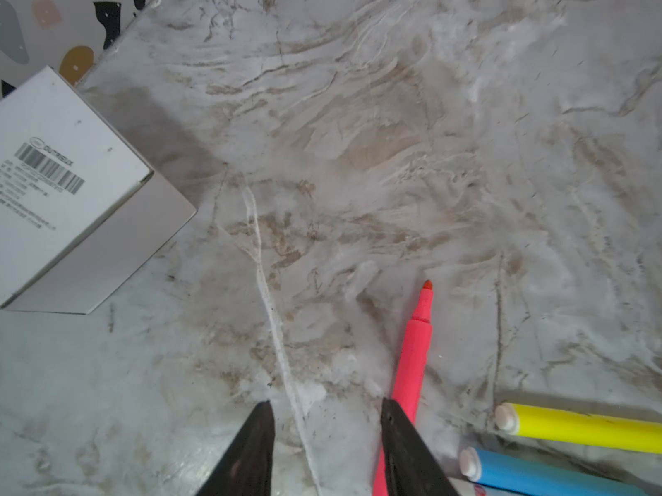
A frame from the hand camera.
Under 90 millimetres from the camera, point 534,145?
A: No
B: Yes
A
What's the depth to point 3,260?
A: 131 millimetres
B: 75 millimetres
A
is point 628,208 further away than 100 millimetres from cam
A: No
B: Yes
B
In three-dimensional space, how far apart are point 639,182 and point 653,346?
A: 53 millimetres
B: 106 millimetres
B
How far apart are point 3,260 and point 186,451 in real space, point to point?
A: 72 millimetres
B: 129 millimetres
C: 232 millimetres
B
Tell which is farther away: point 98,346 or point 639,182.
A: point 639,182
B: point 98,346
A
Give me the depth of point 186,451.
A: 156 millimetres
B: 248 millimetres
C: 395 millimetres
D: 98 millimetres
A
